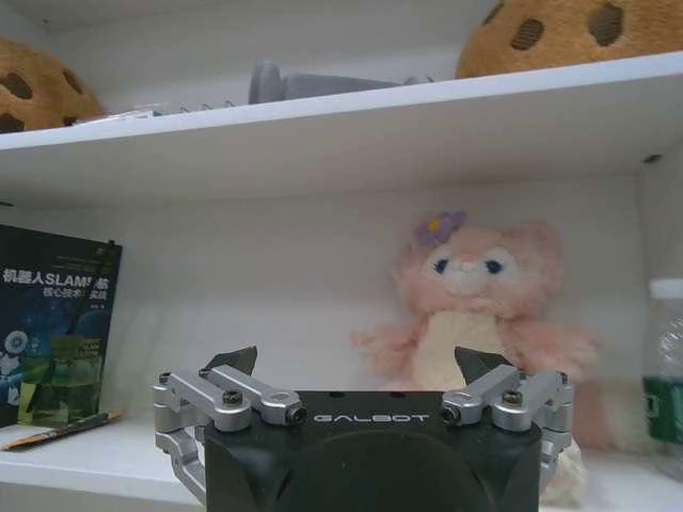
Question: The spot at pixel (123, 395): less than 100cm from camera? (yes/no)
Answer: Yes.

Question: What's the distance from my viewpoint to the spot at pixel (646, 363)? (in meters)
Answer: 0.394m.

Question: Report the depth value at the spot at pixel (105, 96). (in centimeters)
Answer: 74.0cm.

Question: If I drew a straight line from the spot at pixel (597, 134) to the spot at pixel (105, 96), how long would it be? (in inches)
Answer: 30.2in.

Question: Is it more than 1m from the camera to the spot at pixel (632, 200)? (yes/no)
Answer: No.

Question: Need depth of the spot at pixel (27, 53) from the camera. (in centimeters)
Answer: 61.6cm.

